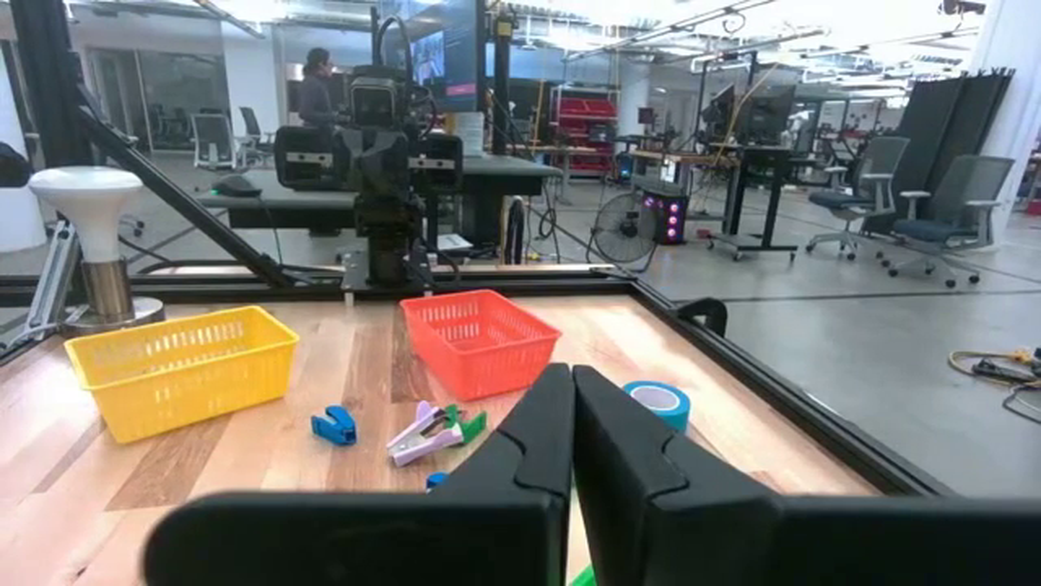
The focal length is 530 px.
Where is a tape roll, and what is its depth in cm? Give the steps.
Location: (674, 399)
Edge pixels: (640, 381), (687, 418)
Size in pixels = sqrt((687 - 640)^2 + (418 - 381)^2) = 60 px
Real size: about 5.5 cm
Depth = focal length * real size / size in pixels = 530 * 5.5 / 60 = 48.6 cm
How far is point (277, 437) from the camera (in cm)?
41.9
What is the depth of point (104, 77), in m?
4.340
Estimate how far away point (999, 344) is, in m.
3.131
